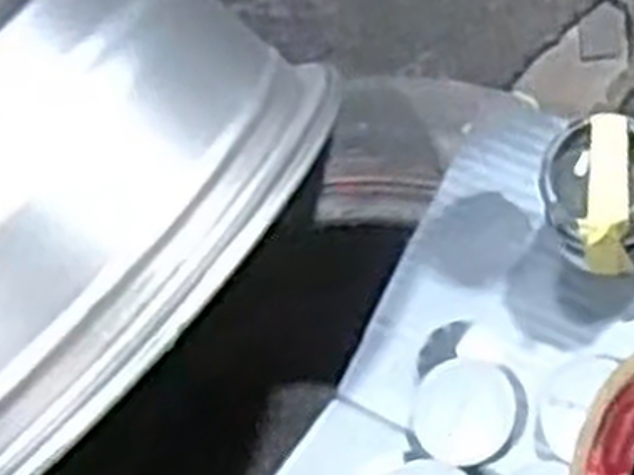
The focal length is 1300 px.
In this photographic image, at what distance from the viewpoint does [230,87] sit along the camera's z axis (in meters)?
0.710

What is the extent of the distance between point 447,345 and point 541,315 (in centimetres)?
5.6

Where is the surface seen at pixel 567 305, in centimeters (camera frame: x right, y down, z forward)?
(13.6, 3.6, 70.0)

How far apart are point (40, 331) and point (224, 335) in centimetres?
31.5

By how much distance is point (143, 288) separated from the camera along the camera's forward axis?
61.9 cm

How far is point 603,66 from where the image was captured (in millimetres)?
958

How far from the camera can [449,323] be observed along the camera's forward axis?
28.62 inches

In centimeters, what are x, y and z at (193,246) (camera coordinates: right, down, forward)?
(-5.6, 0.5, 62.7)

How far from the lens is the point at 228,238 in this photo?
2.083 ft

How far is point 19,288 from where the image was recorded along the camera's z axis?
24.48 inches

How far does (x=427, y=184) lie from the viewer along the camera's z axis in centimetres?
76.2

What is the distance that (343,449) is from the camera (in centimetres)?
72.0

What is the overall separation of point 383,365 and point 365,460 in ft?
0.184

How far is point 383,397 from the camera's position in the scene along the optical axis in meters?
0.728

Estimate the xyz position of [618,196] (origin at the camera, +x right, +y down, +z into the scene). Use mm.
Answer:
(149, -21, 638)
